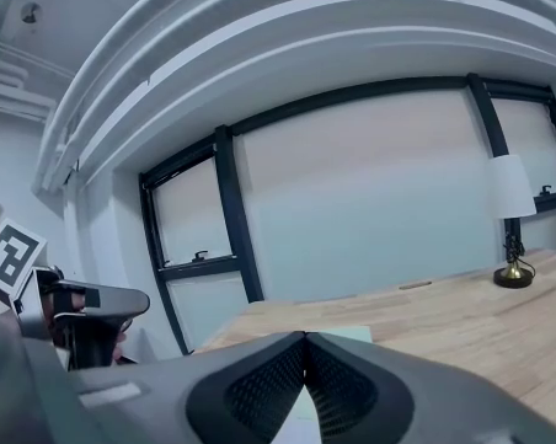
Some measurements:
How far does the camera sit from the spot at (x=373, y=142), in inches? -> The spot at (x=373, y=142) sits about 35.1 inches away.
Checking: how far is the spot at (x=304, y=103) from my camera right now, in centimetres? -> 98.9 centimetres or so.
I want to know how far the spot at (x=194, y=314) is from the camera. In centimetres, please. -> Depth: 136.5 centimetres.
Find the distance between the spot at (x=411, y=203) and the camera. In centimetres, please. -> Estimated at 81.8 centimetres.
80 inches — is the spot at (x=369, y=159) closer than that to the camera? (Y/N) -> Y.
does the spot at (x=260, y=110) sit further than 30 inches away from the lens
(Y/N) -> Y.
